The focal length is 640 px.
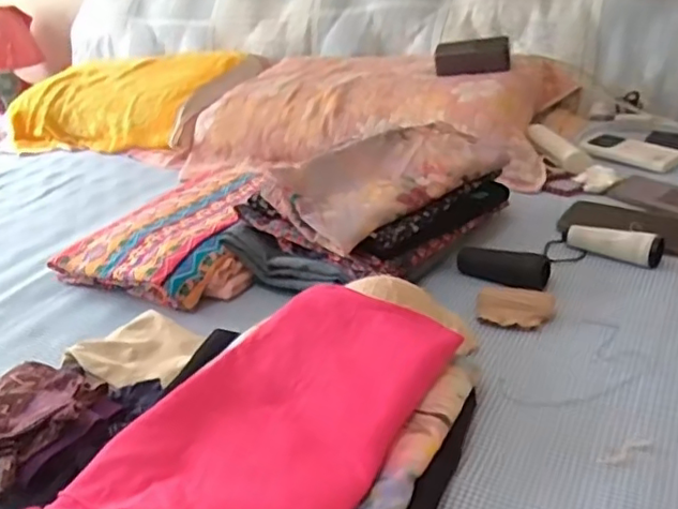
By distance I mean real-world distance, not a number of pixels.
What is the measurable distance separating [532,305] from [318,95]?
65.9 centimetres

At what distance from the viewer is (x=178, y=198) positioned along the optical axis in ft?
3.157

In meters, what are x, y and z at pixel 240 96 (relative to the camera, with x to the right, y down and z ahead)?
(-0.191, -0.304, 1.240)

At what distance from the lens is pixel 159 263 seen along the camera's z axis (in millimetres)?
762

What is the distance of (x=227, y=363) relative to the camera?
56.1cm

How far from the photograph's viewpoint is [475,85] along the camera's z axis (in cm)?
107.7

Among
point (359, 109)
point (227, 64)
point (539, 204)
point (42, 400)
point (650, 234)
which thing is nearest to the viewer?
point (42, 400)

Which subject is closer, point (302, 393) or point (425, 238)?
point (302, 393)

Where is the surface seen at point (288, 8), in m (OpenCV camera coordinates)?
(-0.121, -0.593, 1.546)

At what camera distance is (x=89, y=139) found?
4.688ft

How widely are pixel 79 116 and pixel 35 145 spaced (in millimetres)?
135

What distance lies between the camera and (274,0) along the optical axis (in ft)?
5.094

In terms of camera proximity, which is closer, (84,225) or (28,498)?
(28,498)

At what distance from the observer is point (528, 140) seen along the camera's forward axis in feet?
3.408

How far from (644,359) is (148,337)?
1.655ft

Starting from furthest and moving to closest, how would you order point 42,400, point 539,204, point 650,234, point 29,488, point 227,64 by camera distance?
point 227,64, point 539,204, point 650,234, point 42,400, point 29,488

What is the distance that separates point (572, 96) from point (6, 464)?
106.8cm

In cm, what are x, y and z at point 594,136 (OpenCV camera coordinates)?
(42.7, -19.7, 108.2)

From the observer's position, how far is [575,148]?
1020 millimetres

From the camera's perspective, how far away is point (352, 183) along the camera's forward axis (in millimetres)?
790

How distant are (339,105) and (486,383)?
67.6cm

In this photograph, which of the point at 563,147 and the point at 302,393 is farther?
the point at 563,147
